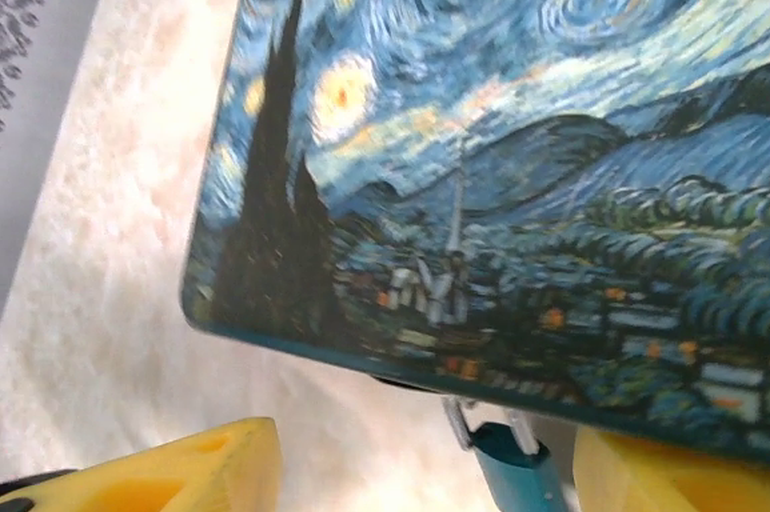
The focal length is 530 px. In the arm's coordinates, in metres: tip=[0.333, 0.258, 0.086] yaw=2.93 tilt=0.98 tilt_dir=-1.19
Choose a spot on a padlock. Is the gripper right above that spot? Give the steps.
Padlock: at (523, 487)
Where the gripper would land: (548, 435)
Gap right in the image ≈ -0.009 m
Gap up in the image ≈ -0.012 m
Image right, in the arm's axes = (cos(yaw), sin(yaw)) = (cos(2.93), sin(2.93)) = (-0.978, 0.210)
Image up, in the arm's axes = (-sin(yaw), cos(yaw)) = (-0.210, -0.978)
Move = gap right * image right + gap up * image up = -0.009 * (-0.978, 0.210) + (-0.012) * (-0.210, -0.978) = (0.011, 0.010) m
Goal = tip + move = (0.333, 0.258) + (0.011, 0.010) = (0.344, 0.268) m
Distance to move = sqrt(0.011^2 + 0.010^2) = 0.015 m
Lined up (within 0.02 m)? 0.015 < 0.02, so yes
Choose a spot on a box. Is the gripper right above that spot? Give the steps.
Box: at (530, 147)
Where the gripper would land: (548, 435)
Gap right in the image ≈ 0.026 m (as if seen from straight overhead; perspective puts the point's pixel left of the landing spot)
Gap up in the image ≈ 0.049 m
Image right, in the arm's axes = (cos(yaw), sin(yaw)) = (cos(2.93), sin(2.93)) = (-0.978, 0.210)
Image up, in the arm's axes = (-sin(yaw), cos(yaw)) = (-0.210, -0.978)
Move = gap right * image right + gap up * image up = 0.026 * (-0.978, 0.210) + 0.049 * (-0.210, -0.978) = (-0.036, -0.042) m
Goal = tip + move = (0.333, 0.258) + (-0.036, -0.042) = (0.297, 0.216) m
Distance to move = sqrt((-0.036)^2 + (-0.042)^2) = 0.055 m
Lined up (within 0.02 m)? 0.055 >= 0.02, so no
